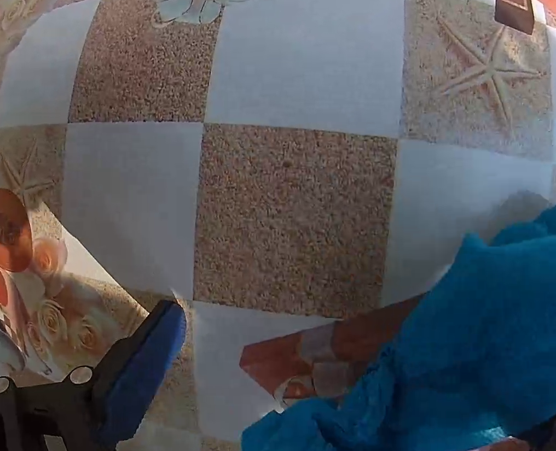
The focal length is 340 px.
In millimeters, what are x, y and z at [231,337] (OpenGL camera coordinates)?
(-17, -40, -117)

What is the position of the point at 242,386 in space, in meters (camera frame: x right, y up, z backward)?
(-0.015, -0.062, -0.118)

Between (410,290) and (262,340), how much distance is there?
0.05 meters

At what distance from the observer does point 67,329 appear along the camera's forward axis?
0.13m

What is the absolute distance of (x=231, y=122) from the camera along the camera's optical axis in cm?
10.9

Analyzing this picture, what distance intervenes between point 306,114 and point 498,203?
74 mm

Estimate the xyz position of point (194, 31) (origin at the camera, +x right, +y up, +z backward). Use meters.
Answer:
(-0.033, 0.071, -0.108)

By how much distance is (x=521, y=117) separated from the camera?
95mm

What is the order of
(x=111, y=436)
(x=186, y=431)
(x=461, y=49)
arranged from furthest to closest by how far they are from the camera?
(x=186, y=431), (x=461, y=49), (x=111, y=436)

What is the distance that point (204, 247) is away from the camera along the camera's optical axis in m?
0.12

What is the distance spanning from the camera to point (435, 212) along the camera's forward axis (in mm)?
103

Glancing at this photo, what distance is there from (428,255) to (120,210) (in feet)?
0.37

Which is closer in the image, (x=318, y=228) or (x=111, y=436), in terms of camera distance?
(x=111, y=436)

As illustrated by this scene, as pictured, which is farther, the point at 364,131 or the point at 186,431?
the point at 186,431

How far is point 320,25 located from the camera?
10.2 cm

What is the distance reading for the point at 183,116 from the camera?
4.39 inches

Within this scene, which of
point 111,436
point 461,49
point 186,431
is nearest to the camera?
point 111,436

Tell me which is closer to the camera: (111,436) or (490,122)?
(111,436)

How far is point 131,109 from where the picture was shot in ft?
0.37

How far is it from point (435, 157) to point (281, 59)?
0.06 meters

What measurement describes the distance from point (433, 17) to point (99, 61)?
13.3 centimetres

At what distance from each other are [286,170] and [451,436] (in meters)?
0.09

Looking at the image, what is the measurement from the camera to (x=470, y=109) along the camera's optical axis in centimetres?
9.8
